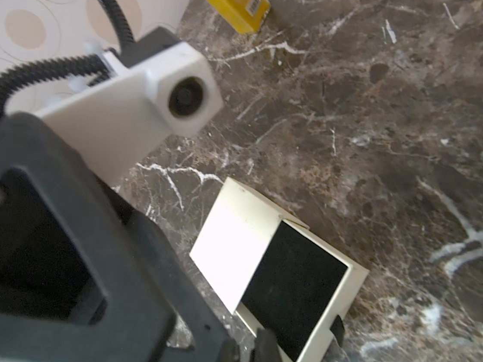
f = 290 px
| the box seen at (281, 277) grip opening | 8.6 cm. |
